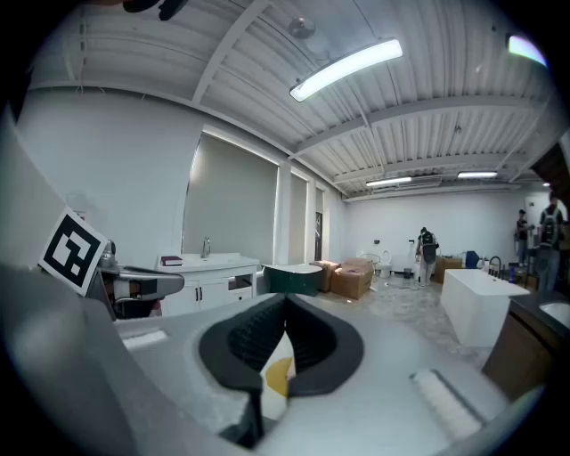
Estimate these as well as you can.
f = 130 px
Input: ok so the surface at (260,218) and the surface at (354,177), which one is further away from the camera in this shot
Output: The surface at (354,177).
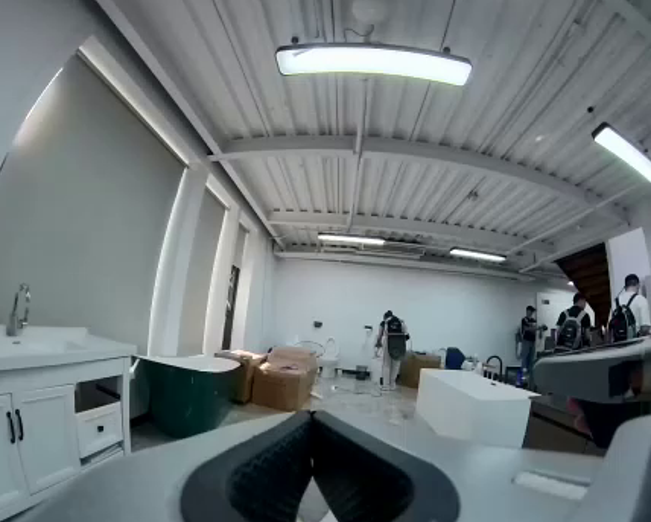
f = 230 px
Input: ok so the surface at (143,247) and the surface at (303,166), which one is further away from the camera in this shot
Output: The surface at (303,166).
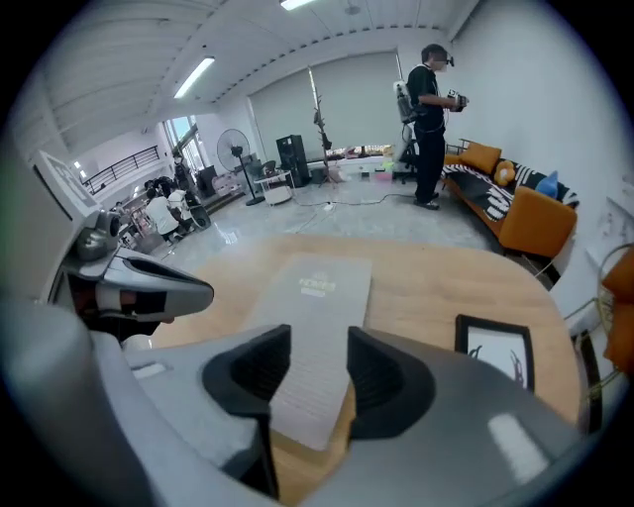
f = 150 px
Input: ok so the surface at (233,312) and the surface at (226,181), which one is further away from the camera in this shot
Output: The surface at (226,181).
